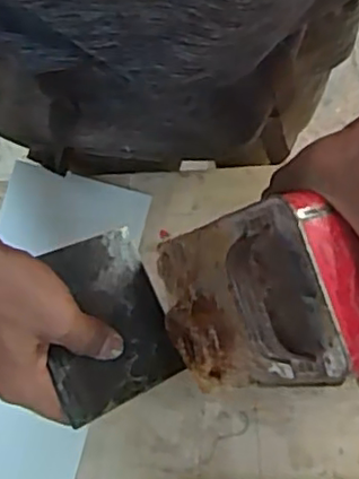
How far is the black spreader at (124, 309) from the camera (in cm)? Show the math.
Opposite edges: (62, 247), (123, 405)
Physical span ≈ 11.2 cm
Span in the image = √((123 - 62)² + (405 - 247)²) = 169 px
Focal length ≈ 690 px
Distance = focal length · physical span / span in the image = 690 · 11.2 / 169 = 45.7 cm
